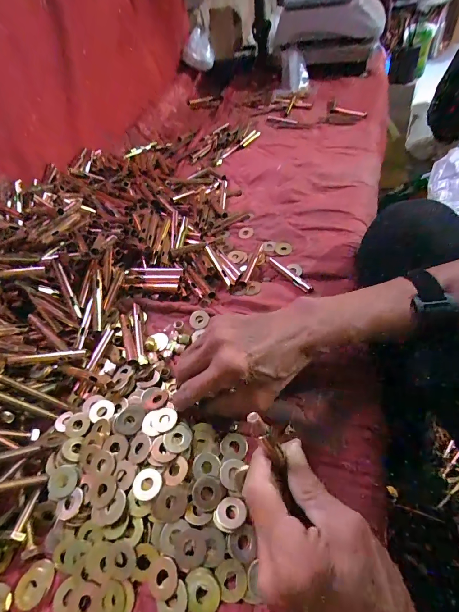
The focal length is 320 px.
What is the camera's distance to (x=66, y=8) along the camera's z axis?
57.9 centimetres

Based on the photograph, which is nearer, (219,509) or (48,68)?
(219,509)

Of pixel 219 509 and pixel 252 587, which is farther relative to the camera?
pixel 219 509

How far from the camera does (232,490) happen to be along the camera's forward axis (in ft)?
0.89

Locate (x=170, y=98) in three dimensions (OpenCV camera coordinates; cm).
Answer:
(-15.0, -53.1, 81.2)

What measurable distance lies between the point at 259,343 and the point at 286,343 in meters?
0.03

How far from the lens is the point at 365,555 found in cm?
18.3

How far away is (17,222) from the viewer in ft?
1.36

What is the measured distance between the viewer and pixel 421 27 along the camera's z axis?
1.43 m

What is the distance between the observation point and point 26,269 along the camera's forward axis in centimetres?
39.3

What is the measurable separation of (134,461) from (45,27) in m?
0.76

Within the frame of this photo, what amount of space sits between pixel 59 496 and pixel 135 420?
0.09m

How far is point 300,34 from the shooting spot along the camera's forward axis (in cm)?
87.0

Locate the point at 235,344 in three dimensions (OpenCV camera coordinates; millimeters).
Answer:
(5, 33, 271)

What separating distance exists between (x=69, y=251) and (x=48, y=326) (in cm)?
9.9

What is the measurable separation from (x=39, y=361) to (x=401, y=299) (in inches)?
15.35

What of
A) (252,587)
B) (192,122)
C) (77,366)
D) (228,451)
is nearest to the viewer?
(252,587)

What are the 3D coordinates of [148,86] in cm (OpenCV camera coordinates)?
(-19.1, -51.9, 75.2)

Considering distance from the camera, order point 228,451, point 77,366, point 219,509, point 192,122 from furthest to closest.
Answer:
point 192,122 > point 77,366 > point 228,451 > point 219,509

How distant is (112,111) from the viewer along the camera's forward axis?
2.333 feet

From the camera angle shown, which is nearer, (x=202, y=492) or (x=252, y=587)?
(x=252, y=587)

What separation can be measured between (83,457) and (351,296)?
298 mm

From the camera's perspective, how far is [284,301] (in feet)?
1.31
